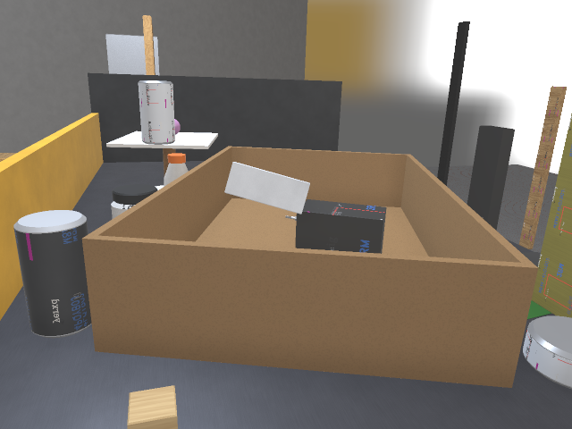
[request] Depth to the point at x=171, y=381, please. Measure in centimetres. Round it.
[reply] 39 cm
[request] Between the can at pixel x=54, y=272 and the box at pixel x=340, y=227, how much farther out is the latter, in centimetres? Round it.
[reply] 21 cm
[request] So how far away from us is the point at x=334, y=295 in this picture, in centimetres? Round it.
[reply] 39 cm
[request] Please report the distance between the lens and the block at pixel x=153, y=408. Measure in centimetres. Round it.
[reply] 31 cm
[request] How much distance lies between the point at x=263, y=264 and the point at x=374, y=241, point to point, in centimetres? Round it.
[reply] 28 cm
